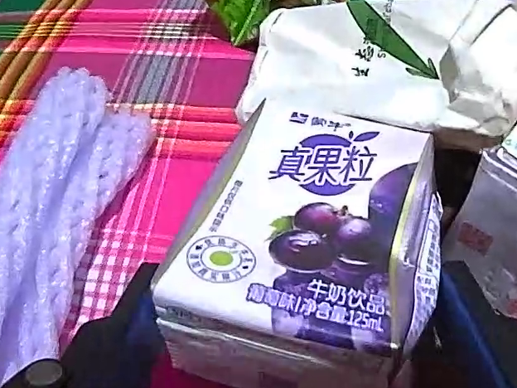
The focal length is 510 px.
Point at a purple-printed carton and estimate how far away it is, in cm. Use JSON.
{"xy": [299, 277], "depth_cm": 10.3}
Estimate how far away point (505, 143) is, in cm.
11.3
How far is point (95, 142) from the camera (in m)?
0.155
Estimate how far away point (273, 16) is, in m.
0.170
